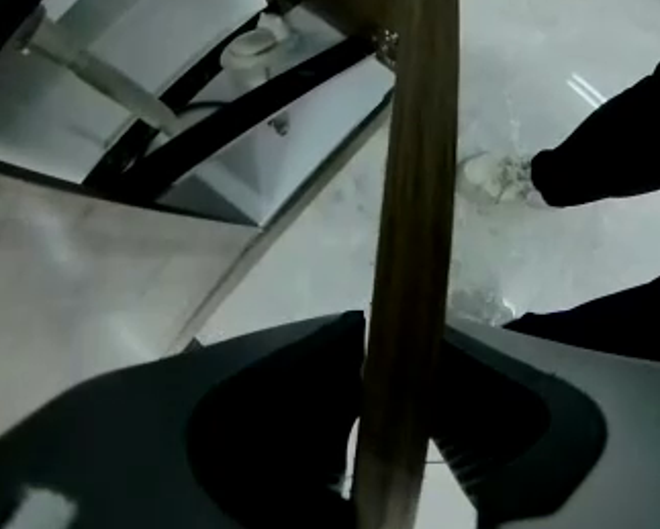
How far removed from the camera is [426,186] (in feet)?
0.26

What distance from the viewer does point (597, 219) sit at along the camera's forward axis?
1.995 ft

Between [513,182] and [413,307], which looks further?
[513,182]

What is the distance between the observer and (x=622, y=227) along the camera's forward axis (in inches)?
23.50

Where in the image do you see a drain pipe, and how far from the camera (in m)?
(270, 39), 0.485 m

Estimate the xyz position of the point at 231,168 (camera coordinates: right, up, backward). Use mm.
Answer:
(-188, 172, -560)

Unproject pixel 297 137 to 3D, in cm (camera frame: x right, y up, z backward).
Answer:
(-6.6, 22.9, -54.0)

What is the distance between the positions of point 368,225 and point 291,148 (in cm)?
26.2

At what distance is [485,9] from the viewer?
0.60m

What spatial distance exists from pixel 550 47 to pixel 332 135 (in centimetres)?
70.7

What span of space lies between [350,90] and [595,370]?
58.3 cm

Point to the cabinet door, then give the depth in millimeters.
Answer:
(419, 121), 79 millimeters

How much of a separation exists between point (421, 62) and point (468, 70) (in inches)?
30.37

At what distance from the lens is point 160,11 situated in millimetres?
426

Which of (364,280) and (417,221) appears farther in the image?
(364,280)

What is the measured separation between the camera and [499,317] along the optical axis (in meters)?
0.67

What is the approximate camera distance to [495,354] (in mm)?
75

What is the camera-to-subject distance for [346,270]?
719 mm

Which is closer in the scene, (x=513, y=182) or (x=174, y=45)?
(x=174, y=45)
